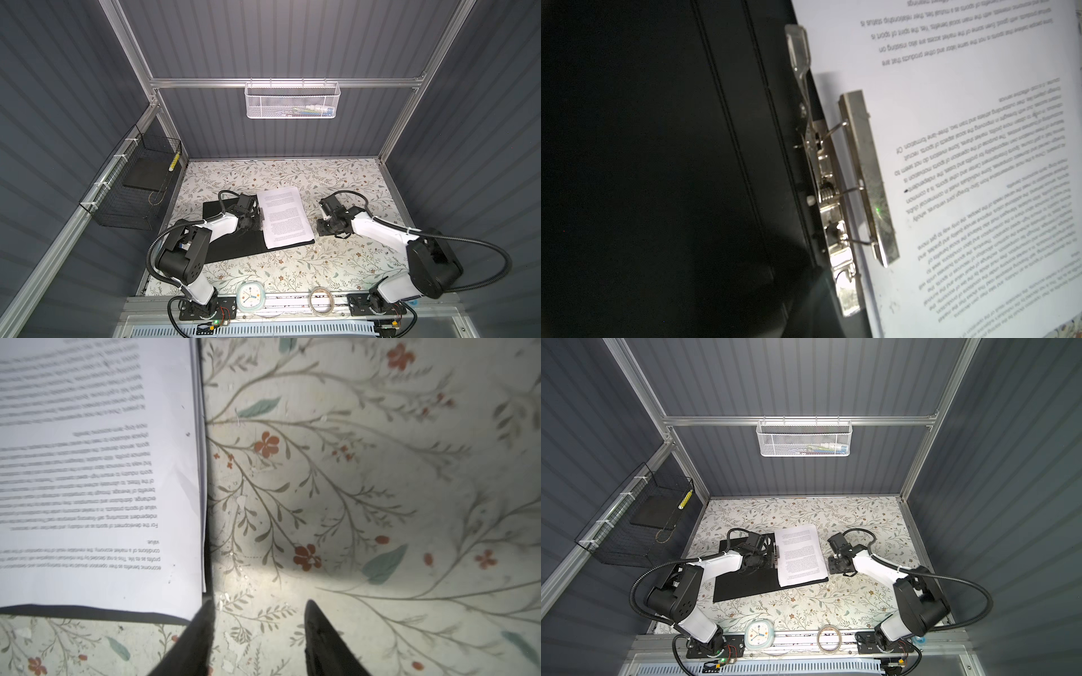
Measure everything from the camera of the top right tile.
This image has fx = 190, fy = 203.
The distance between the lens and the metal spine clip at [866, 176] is 8.0 centimeters.
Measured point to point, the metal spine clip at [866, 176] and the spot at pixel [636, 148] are 9.4 centimeters apart.
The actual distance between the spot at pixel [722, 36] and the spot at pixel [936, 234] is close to 15.4 centimeters.
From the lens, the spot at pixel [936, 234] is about 11.9 centimeters away.
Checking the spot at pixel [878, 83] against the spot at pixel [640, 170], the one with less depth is the spot at pixel [640, 170].
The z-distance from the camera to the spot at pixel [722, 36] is 8.2 centimeters.
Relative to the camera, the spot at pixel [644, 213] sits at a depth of 7.8 centimeters.
